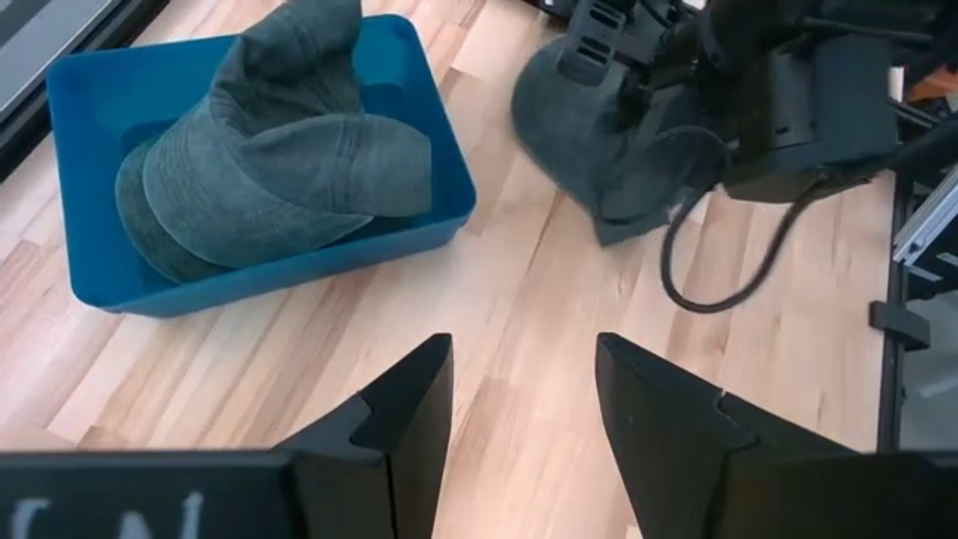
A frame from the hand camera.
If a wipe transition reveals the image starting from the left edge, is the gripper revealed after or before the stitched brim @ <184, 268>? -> after
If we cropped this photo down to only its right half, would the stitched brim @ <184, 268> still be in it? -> no
